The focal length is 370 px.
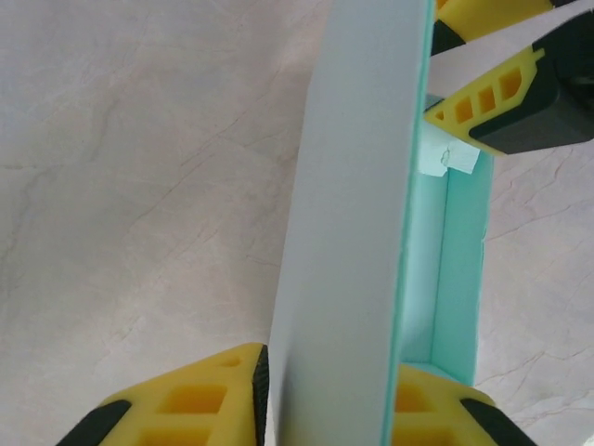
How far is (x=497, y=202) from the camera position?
9.58 inches

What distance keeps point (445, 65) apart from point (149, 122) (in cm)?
20.0

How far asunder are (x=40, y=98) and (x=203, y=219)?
0.394 ft

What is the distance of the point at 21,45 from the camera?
0.708 ft

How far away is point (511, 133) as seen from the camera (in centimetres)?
14.8

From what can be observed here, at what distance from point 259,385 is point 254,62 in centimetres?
21.1

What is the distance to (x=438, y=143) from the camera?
0.630 ft

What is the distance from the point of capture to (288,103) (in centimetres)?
23.3

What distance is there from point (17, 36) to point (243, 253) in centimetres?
18.7

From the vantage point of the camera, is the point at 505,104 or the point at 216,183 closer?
the point at 505,104

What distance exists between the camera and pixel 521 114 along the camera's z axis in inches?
5.33

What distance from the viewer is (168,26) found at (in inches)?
9.00

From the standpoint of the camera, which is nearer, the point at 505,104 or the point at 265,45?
the point at 505,104

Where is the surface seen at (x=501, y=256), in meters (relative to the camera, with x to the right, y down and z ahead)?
(0.139, 0.022, 0.239)

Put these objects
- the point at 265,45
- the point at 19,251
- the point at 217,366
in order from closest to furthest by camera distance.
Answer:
the point at 217,366 < the point at 19,251 < the point at 265,45

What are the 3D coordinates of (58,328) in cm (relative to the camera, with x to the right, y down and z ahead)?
(-13.0, 5.8, 20.0)

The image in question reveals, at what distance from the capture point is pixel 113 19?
225mm

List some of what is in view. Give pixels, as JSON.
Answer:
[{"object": "paper box", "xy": [362, 185]}]
